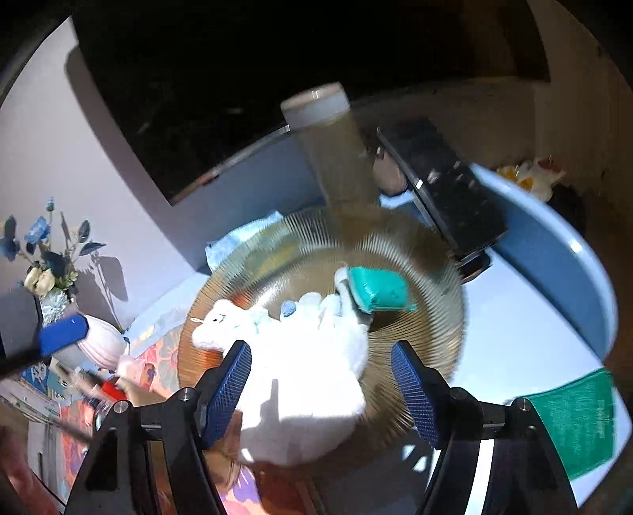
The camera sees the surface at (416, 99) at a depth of 35.3 cm.
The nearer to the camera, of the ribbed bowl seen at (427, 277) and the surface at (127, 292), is the ribbed bowl seen at (427, 277).
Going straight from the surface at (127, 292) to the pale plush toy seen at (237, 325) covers 38.9 cm.
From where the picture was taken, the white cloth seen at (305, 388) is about 15.9 cm away.
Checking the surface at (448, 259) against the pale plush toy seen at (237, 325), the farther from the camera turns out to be the pale plush toy seen at (237, 325).
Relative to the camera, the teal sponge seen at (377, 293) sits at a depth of 19.4 cm.
